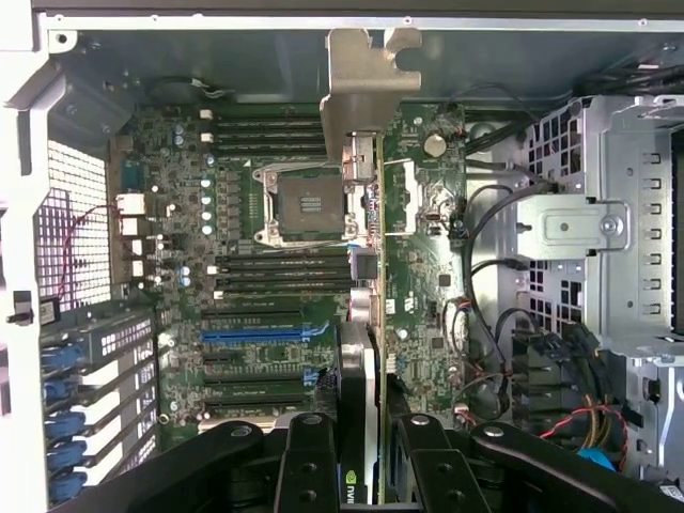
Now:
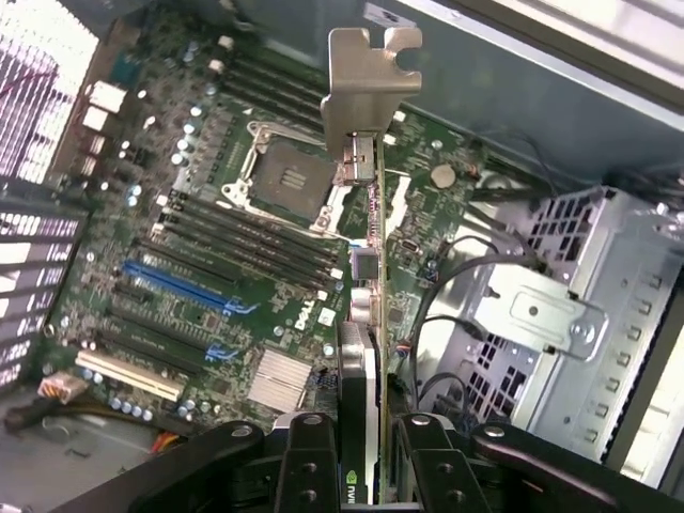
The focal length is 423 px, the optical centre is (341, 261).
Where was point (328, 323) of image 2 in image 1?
[391, 311]
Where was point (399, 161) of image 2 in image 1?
[392, 150]
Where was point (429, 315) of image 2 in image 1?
[473, 268]
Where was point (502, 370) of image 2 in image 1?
[557, 286]
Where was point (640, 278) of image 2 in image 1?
[641, 161]
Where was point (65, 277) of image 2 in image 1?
[157, 369]
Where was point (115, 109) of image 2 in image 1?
[141, 211]
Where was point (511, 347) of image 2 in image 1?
[556, 265]
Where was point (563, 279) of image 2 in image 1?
[577, 189]
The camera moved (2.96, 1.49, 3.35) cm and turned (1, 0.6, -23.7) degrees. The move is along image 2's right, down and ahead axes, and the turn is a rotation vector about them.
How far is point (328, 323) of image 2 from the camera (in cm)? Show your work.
Match in image 1: (391, 311)
Lens distortion: small
Without the rotation = (391, 311) rotated by (-1, -0.6, 23.7) degrees = (361, 333)
Disparity in x = 361 - 328 = 33 px
Pixels from centre = 361 - 341 = 20 px
Depth = (focal length * move right - pixels from centre * move ahead) / disparity = (423 * 2.96 - 20 * 3.35) / 33 = (1252.08 - 67) / 33 = 1185.08 / 33 = 35.9 cm
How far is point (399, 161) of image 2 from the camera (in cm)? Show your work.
Match in image 1: (392, 150)
Lens distortion: small
Without the rotation = (392, 150) rotated by (-1, -0.6, 23.7) degrees = (426, 187)
Disparity in x = 426 - 399 = 27 px
Pixels from centre = 426 - 341 = 85 px
Depth = (focal length * move right - pixels from centre * move ahead) / disparity = (423 * 2.96 - 85 * 3.35) / 27 = (1252.08 - 284.75) / 27 = 967.33 / 27 = 35.8 cm
